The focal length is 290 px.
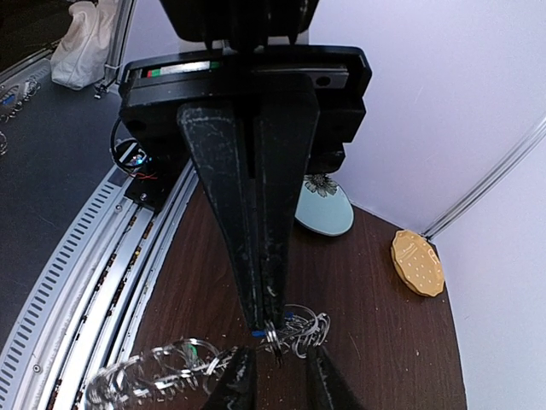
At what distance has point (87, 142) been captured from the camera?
0.461m

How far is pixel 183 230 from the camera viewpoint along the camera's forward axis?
0.455 meters

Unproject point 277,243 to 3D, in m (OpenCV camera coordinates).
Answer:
(0.000, 0.013, 0.090)

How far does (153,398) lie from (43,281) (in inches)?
8.27

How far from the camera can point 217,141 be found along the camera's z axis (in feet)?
0.288

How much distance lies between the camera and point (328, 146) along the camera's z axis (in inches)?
5.51

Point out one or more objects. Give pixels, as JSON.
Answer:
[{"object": "keyring", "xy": [299, 330]}]

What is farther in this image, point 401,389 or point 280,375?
point 401,389

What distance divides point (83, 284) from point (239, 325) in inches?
9.06

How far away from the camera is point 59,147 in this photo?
1.382 feet

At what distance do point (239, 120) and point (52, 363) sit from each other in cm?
37.0

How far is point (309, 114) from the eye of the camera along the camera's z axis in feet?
0.298

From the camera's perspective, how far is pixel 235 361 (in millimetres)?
79

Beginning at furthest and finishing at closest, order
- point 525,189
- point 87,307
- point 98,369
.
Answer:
point 525,189 → point 87,307 → point 98,369

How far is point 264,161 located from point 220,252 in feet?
1.294

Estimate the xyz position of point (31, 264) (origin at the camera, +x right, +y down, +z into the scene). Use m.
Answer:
(-0.338, 0.085, 0.293)

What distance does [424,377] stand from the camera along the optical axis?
0.467m

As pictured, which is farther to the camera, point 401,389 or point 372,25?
point 372,25
